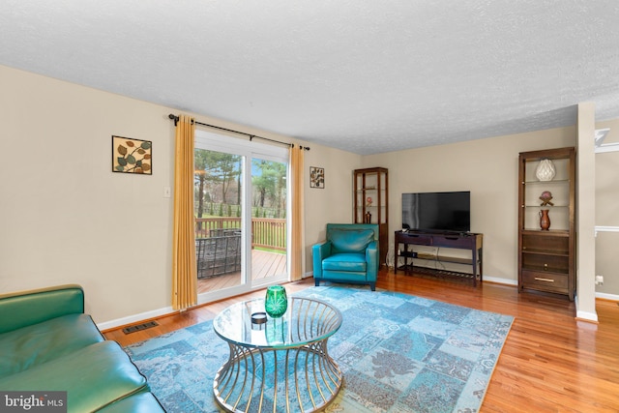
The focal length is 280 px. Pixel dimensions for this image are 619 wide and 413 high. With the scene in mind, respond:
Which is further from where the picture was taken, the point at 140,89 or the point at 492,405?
the point at 140,89

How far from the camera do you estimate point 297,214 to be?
4.59m

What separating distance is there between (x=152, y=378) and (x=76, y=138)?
2.19 m

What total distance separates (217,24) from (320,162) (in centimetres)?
354

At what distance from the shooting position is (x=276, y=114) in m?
3.42

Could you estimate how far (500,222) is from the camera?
4.50 meters

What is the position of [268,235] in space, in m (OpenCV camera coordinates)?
(-0.63, 0.44, 4.36)

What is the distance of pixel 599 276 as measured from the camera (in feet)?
12.1

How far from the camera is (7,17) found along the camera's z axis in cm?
165

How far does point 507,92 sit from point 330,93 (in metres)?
1.71

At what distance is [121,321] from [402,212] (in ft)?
14.6

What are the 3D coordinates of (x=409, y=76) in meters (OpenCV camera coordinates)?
(0.85, -1.10, 2.42)

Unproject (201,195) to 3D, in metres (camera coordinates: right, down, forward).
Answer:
(-1.35, -0.13, 3.56)

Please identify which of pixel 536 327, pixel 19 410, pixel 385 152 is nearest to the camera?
pixel 19 410

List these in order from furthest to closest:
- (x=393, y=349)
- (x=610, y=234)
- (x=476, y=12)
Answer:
(x=610, y=234) > (x=393, y=349) > (x=476, y=12)

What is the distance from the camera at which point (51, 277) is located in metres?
2.50

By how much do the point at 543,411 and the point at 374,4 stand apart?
8.35 ft

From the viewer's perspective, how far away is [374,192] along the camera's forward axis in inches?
230

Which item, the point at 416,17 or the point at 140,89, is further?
the point at 140,89

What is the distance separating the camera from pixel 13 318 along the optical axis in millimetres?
1870

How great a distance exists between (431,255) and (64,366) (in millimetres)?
4881

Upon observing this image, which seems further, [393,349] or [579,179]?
[579,179]

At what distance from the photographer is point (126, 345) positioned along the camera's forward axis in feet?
8.18
